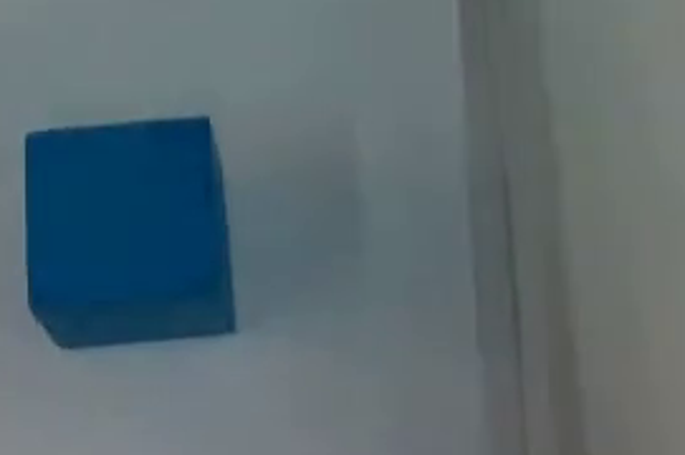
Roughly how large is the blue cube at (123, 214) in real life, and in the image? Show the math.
Actual size: about 6.0 cm
Opposite edges: (115, 124), (135, 340)
Size in pixels = sqrt((135 - 115)^2 + (340 - 124)^2) = 217 px
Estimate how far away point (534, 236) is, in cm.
42.9
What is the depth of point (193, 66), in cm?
46.1
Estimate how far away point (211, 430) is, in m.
0.416
